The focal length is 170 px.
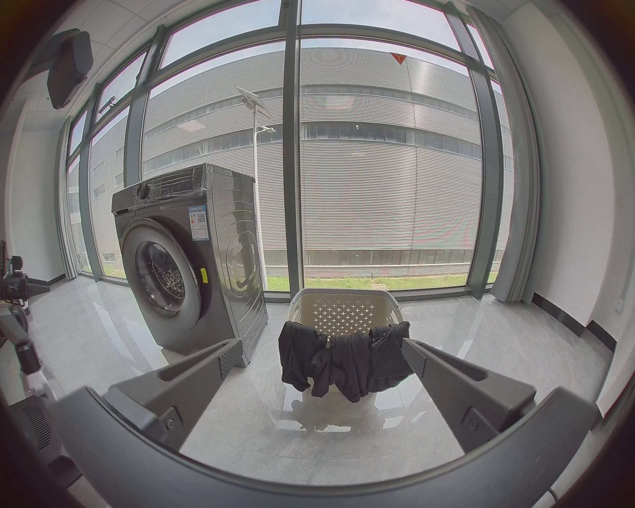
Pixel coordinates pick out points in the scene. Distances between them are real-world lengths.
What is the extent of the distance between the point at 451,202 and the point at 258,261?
1.339 m

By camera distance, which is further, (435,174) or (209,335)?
(435,174)

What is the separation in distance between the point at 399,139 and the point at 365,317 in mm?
1081

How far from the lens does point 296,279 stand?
3.437ft

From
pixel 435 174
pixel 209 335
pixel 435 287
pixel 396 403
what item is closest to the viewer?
pixel 396 403

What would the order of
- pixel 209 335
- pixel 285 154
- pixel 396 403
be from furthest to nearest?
pixel 285 154
pixel 209 335
pixel 396 403

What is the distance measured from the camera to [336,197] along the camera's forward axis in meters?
1.044

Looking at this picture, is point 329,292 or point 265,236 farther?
point 265,236

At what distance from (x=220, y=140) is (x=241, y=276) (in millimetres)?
973

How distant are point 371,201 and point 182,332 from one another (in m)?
1.237

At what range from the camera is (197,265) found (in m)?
0.491

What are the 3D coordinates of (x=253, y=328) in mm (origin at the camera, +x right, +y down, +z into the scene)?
(-313, 360, 765)

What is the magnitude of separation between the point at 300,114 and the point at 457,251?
4.888 feet

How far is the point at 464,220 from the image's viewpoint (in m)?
1.048

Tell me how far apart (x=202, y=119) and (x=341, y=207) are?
3.924 feet

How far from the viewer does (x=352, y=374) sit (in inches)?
17.37

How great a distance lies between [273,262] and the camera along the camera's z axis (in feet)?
3.853

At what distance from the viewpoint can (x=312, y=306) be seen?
707 mm

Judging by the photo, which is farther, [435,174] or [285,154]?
[435,174]

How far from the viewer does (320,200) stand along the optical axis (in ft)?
3.456

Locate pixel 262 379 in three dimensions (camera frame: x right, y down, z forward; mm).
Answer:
(-236, 529, 604)

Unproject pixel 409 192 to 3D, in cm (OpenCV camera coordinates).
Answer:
(59.9, -40.4, 101.5)

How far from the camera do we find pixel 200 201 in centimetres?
43.4
